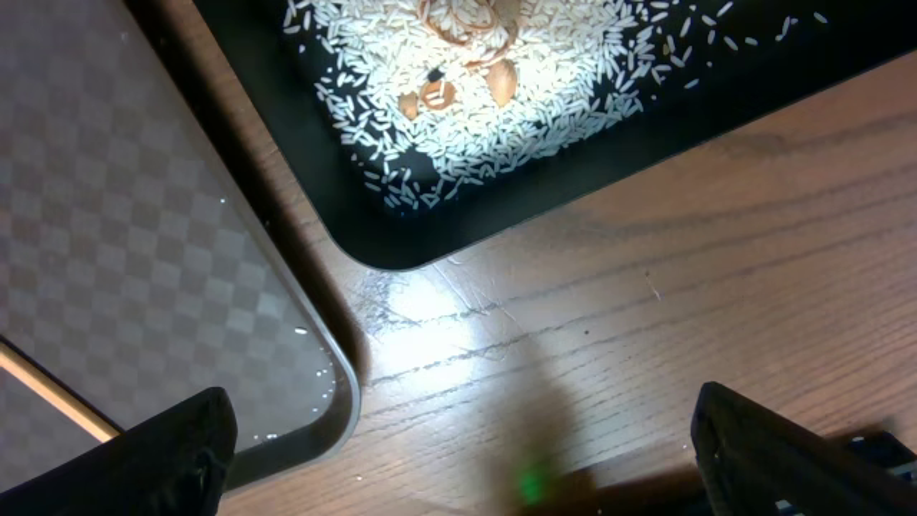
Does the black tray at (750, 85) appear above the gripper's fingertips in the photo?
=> Yes.
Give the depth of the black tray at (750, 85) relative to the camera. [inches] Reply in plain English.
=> Looks like 7.0 inches.
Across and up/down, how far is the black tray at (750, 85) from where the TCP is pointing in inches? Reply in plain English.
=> Go 4.5 inches right and 2.3 inches up.
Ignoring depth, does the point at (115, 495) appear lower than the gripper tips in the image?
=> Yes.
